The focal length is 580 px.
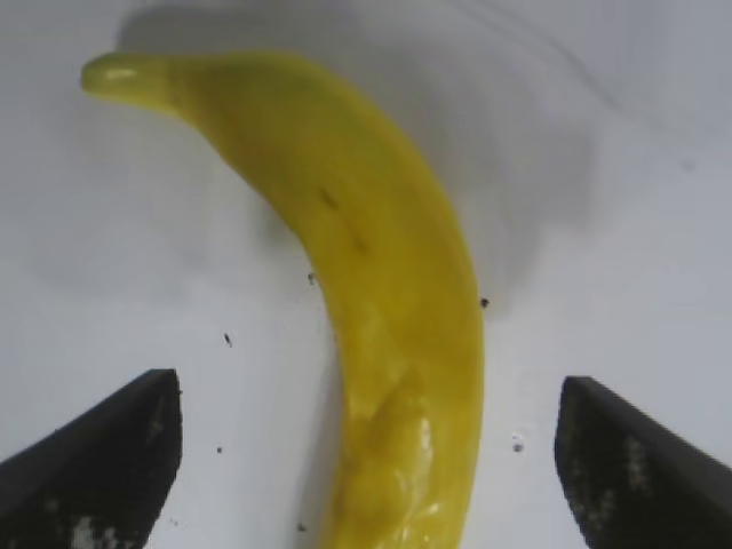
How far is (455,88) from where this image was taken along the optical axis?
0.16m

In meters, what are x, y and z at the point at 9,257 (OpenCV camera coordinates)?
(-0.100, -0.001, 0.164)

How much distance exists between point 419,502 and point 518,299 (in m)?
0.07

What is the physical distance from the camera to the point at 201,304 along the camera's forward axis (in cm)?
16.7

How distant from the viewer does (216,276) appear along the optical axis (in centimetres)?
16.6

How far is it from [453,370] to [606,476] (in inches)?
1.48

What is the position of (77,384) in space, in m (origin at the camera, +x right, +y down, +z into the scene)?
(-0.084, 0.035, 0.170)

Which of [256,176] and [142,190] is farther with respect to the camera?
[142,190]

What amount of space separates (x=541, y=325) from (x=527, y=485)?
5.0cm

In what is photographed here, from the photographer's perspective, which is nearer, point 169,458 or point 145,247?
point 169,458

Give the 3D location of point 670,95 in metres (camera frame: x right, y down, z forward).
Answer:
(0.084, -0.046, 0.165)

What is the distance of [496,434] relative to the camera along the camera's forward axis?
176 millimetres

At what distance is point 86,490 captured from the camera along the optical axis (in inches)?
3.32

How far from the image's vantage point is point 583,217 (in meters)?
0.17

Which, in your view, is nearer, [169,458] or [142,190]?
[169,458]

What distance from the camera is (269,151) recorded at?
0.12 meters

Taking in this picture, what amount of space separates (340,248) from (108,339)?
85 mm

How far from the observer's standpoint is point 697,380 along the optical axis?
0.18m

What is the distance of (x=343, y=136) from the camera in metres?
0.12

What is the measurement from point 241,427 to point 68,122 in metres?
0.10

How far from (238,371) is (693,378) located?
13.4cm
